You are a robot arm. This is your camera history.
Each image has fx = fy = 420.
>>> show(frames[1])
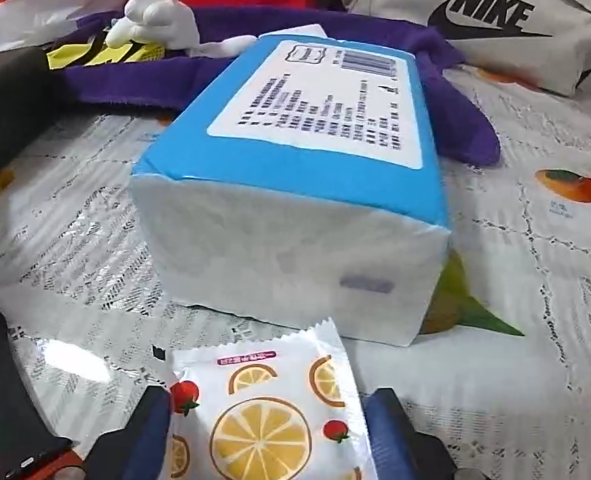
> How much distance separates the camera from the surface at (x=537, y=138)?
28.7 cm
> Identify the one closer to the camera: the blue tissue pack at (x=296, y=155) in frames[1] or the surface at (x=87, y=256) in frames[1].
The blue tissue pack at (x=296, y=155) in frames[1]
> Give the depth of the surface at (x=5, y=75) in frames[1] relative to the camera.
20.1 cm
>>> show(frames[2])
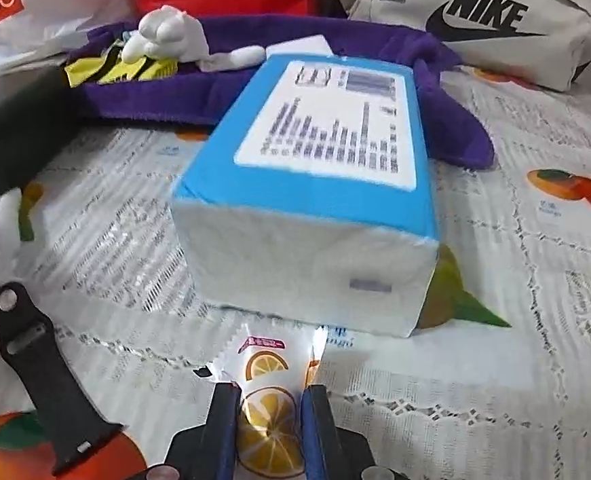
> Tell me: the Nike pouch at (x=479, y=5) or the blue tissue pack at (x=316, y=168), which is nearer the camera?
The blue tissue pack
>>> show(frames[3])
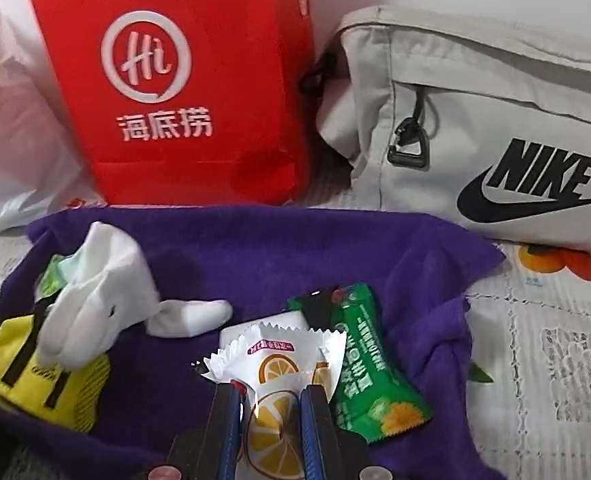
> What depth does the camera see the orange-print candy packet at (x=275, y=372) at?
12.2 cm
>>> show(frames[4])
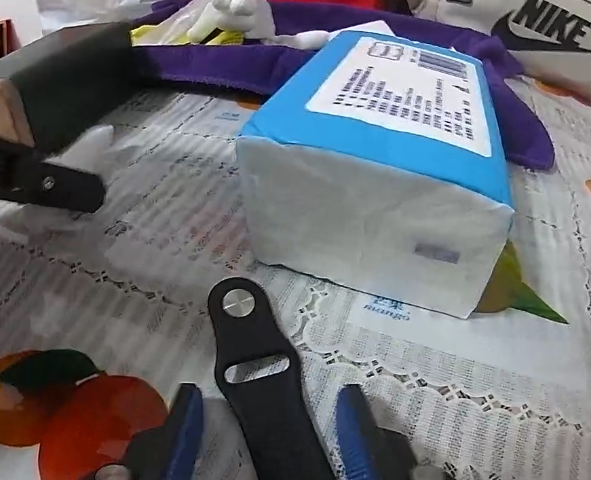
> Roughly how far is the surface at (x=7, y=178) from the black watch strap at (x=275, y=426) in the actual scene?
11.1 cm
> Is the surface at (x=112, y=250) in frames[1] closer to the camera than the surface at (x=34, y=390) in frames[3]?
Yes
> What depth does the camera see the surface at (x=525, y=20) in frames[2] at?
37.7 cm
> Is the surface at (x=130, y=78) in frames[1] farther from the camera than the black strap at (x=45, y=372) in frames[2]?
Yes
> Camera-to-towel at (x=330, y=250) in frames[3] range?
31.6 cm
